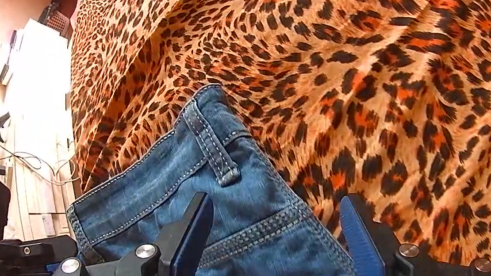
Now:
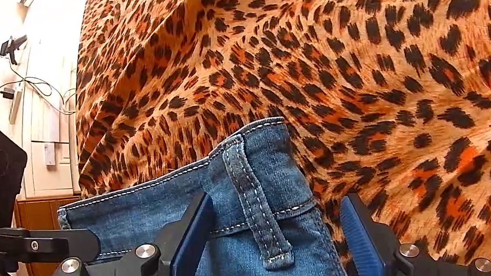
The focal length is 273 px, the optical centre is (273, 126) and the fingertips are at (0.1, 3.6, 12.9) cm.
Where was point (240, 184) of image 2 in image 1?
[196, 129]
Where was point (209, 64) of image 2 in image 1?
[172, 74]
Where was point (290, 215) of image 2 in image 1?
[231, 138]
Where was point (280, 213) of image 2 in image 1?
[225, 140]
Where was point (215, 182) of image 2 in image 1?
[180, 143]
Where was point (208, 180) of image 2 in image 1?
[175, 143]
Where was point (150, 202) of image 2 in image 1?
[138, 177]
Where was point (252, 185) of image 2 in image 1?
[204, 126]
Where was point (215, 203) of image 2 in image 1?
[181, 157]
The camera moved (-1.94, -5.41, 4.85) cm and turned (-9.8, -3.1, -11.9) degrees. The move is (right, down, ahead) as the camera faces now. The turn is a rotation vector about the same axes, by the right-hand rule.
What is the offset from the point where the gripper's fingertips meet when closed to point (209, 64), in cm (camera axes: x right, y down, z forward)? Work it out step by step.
Same point in image 1: (172, 74)
Lens distortion: small
Without the rotation = (172, 74) rotated by (9.8, 3.1, 11.9) degrees = (202, 6)
Disparity in y = 6 - 64 = -58 px
Pixels from centre = 6 - 126 = -120 px
Depth = (focal length * move down - pixels from centre * move ahead) / disparity = (273 * (-5.41) - (-120) * 4.85) / (-58) = (-1476.93 - (-582)) / (-58) = -894.93 / (-58) = 15.4 cm
Right of the camera: about -3.8 cm
Down from the camera: about -3.7 cm
From the fingertips = (right, down, depth) - fingertips = (-3.8, -3.7, 15.4) - (0.1, 3.6, 12.9) = (-3.9, -7.3, 2.5) cm
Would closing now pinch that exact spot? no
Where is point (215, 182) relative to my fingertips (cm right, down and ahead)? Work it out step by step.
Same point in image 1: (180, 143)
Lens distortion: small
Without the rotation = (180, 143) rotated by (9.8, 3.1, 11.9) degrees = (199, 79)
Disparity in y = 79 - 182 = -103 px
Pixels from centre = 79 - 126 = -47 px
Depth = (focal length * move down - pixels from centre * move ahead) / disparity = (273 * (-5.41) - (-47) * 4.85) / (-103) = (-1476.93 - (-227.95)) / (-103) = -1248.98 / (-103) = 12.1 cm
Right of the camera: about -2.7 cm
Down from the camera: about 2.6 cm
From the fingertips = (right, down, depth) - fingertips = (-2.7, 2.6, 12.1) - (0.1, 3.6, 12.9) = (-2.8, -1.0, -0.8) cm
Would closing now pinch that exact spot? maybe
